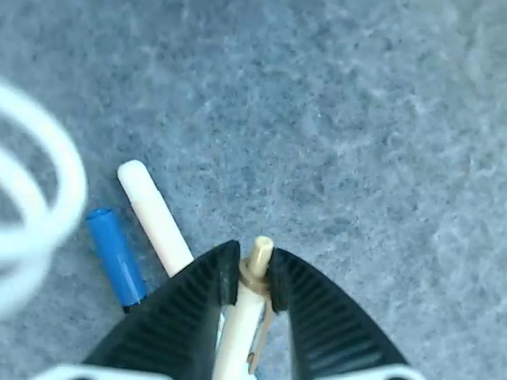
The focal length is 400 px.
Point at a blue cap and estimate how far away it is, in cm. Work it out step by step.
Pixel: (115, 257)
Edge pixels: (103, 262), (130, 250)
Size in the image = sqrt((130 - 103)^2 + (262 - 250)^2) = 30 px
Real size: about 1.2 cm
Depth = focal length * real size / size in the image = 400 * 1.2 / 30 = 16.0 cm
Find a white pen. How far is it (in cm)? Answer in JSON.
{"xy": [154, 216], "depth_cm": 16.2}
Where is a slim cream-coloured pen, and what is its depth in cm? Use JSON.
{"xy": [250, 295], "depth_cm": 12.0}
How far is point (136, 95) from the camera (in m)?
0.160
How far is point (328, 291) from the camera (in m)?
0.104
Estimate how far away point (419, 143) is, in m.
0.168
